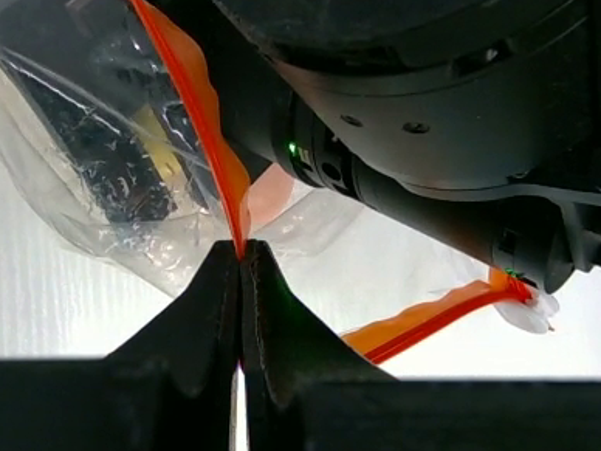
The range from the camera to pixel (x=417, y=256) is 14.2 inches.
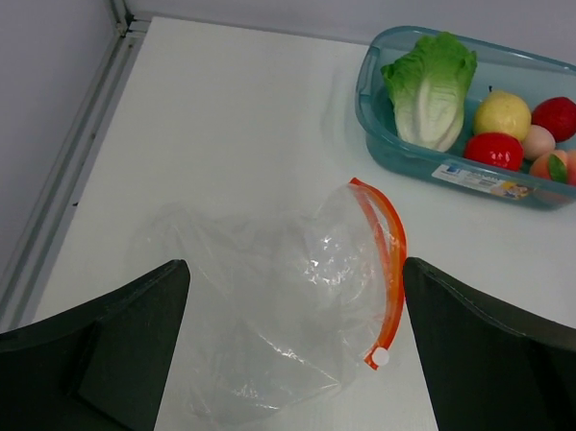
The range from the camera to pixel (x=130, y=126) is 21.0 inches.
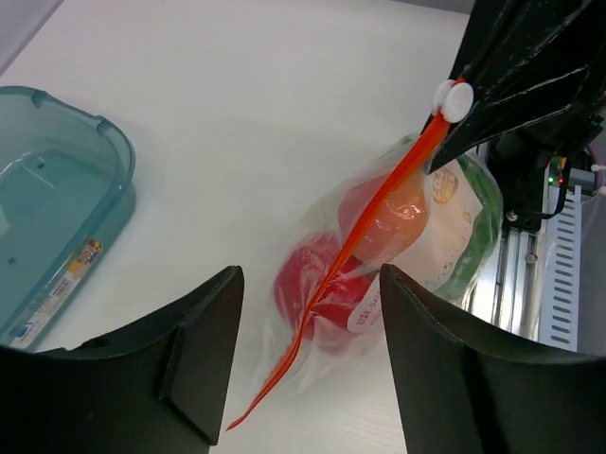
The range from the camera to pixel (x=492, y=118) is 6.7 inches.
